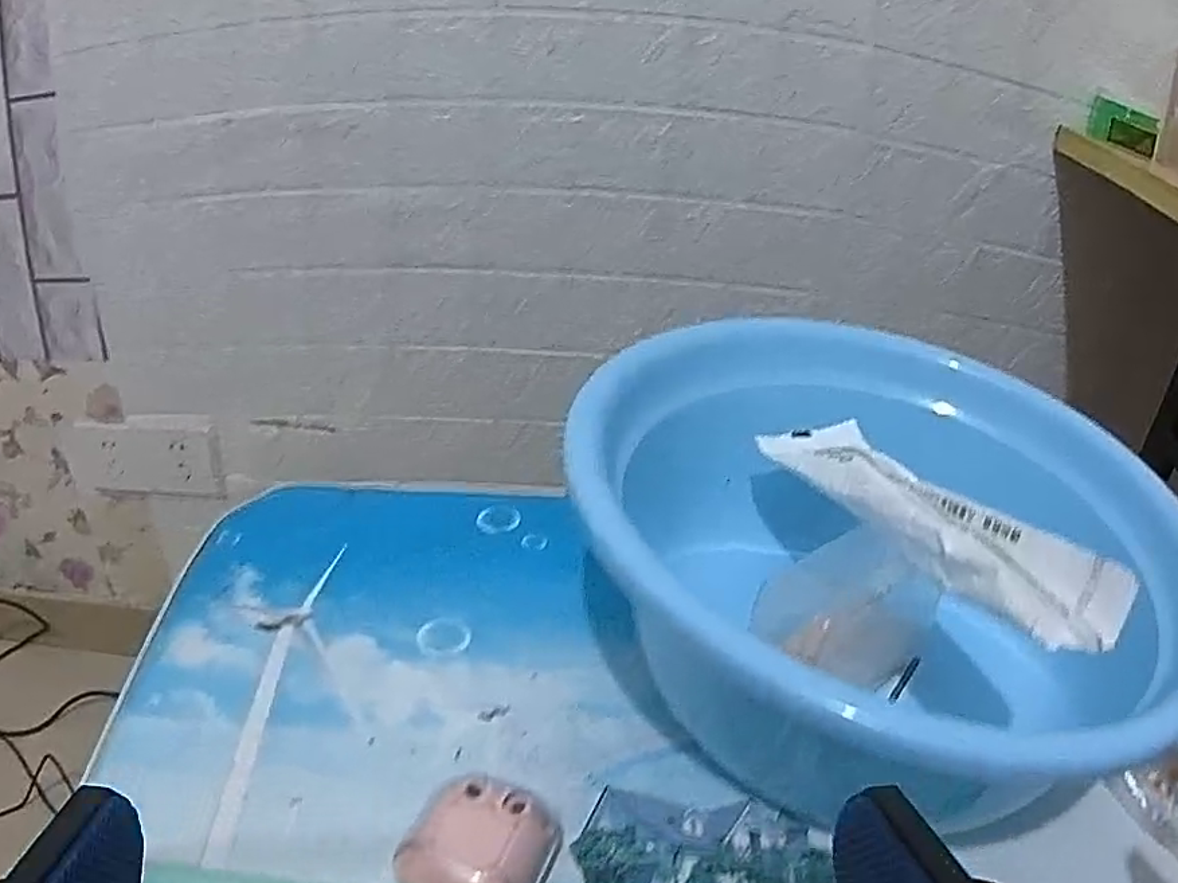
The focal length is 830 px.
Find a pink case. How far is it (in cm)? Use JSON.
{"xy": [478, 850], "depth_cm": 22.4}
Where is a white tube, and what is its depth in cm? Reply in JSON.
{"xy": [946, 530], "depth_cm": 24.3}
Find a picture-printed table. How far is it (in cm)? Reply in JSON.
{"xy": [355, 610], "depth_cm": 34.2}
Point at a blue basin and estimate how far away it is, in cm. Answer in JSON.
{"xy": [1147, 503], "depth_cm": 25.8}
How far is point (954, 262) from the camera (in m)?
0.629
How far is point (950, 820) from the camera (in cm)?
22.6
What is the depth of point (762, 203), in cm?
62.5
